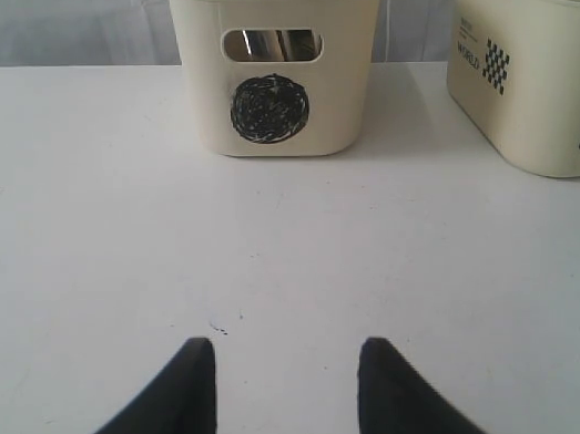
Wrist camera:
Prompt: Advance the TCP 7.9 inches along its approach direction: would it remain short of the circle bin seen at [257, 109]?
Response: yes

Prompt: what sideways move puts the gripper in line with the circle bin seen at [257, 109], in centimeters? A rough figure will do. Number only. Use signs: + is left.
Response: 2

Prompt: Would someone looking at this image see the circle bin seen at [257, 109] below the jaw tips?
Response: no

